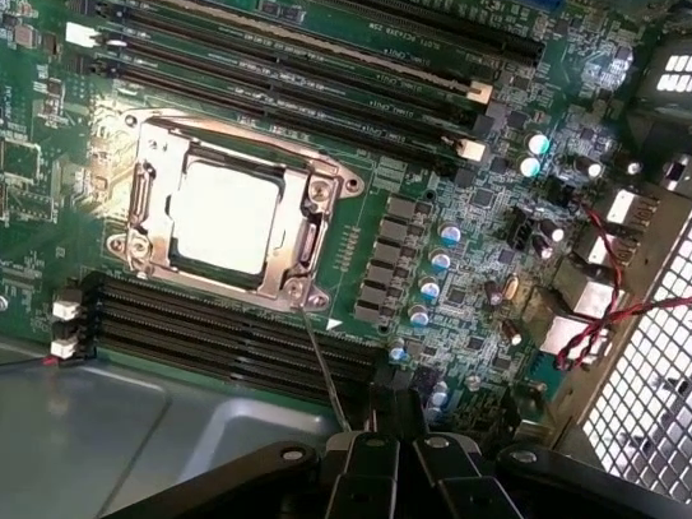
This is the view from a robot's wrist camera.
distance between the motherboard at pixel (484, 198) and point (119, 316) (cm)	17.5
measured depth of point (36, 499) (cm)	17.9
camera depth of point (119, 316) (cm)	23.7
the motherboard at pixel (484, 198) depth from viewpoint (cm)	20.8
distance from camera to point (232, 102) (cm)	19.6
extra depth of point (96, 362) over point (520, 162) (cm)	4.7
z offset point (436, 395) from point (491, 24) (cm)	5.3
